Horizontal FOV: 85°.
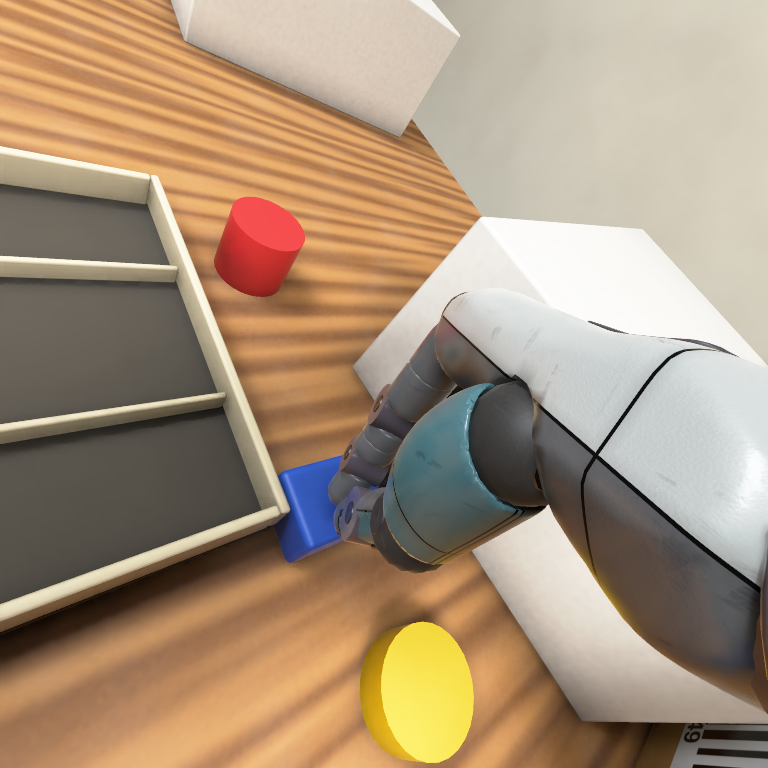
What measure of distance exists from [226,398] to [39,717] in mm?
154

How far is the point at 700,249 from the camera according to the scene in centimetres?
74.9

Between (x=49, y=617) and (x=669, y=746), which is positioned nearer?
(x=49, y=617)

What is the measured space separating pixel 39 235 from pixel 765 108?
0.976 m

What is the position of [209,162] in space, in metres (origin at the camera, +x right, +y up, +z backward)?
(-0.165, 0.209, -0.396)

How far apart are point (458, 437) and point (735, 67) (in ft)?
3.168

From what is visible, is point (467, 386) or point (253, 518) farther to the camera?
point (253, 518)

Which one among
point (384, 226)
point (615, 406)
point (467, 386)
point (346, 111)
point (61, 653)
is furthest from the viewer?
point (346, 111)

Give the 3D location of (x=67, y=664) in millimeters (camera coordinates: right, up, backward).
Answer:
(-128, -114, -170)

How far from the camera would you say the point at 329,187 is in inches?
19.38

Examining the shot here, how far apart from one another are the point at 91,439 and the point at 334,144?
50.0 cm

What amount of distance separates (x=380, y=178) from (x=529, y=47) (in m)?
0.650

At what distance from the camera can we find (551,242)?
11.36 inches

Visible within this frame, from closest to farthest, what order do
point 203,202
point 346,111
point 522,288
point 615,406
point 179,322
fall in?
point 615,406 < point 522,288 < point 179,322 < point 203,202 < point 346,111

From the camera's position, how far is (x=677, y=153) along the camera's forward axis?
29.72 inches

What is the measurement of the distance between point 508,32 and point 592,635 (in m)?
1.182

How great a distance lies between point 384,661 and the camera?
0.708 ft

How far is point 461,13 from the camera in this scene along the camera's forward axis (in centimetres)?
102.6

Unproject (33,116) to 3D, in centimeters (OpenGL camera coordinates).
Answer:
(-26.1, 19.9, -31.3)

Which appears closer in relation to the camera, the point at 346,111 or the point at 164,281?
the point at 164,281

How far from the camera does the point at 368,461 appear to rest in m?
0.195

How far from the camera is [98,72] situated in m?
0.380

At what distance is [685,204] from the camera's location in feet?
2.480
